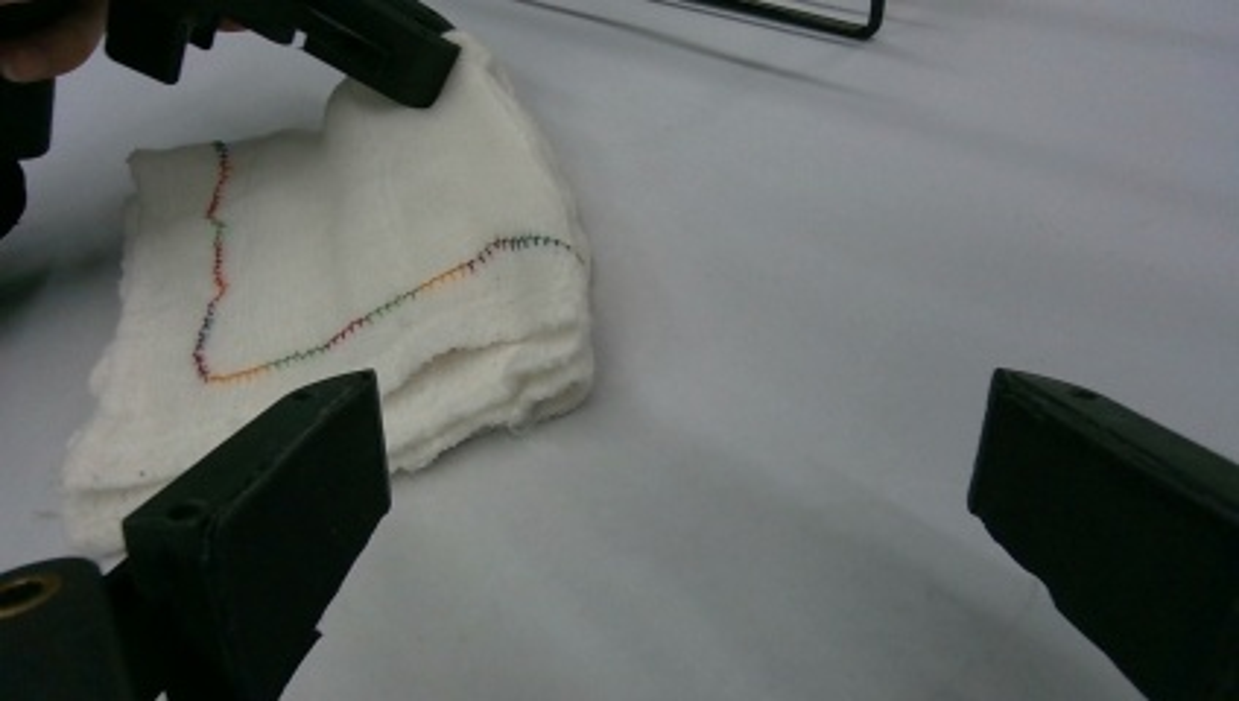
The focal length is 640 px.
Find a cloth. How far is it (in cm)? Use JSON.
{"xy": [357, 243], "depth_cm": 17.5}
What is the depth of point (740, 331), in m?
0.155
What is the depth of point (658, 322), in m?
0.162
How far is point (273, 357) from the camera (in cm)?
16.1
